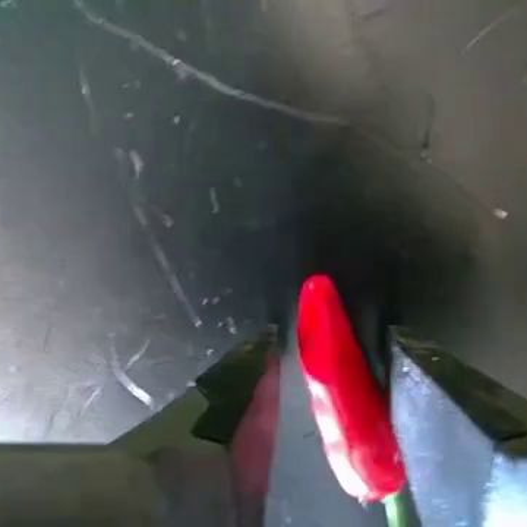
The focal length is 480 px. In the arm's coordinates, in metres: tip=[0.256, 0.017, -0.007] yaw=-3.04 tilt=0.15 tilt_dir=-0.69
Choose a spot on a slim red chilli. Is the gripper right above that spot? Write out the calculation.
Slim red chilli: at (341, 391)
Going straight down, the gripper lands at: (338, 350)
Offset right in the picture: about 0.001 m
Offset up in the picture: about -0.002 m
Picture right, in the arm's axes = (cos(yaw), sin(yaw)) = (cos(-3.04), sin(-3.04)) = (-0.995, -0.101)
Picture up, in the arm's axes = (-sin(yaw), cos(yaw)) = (0.101, -0.995)
Move = offset right * picture right + offset up * picture up = 0.001 * (-0.995, -0.101) + (-0.002) * (0.101, -0.995) = (-0.001, 0.002) m
Target = tip + move = (0.256, 0.017) + (-0.001, 0.002) = (0.255, 0.019) m
Length of the move = sqrt((-0.001)^2 + 0.002^2) = 0.002 m
Lined up (within 0.02 m)? 0.002 < 0.02, so yes
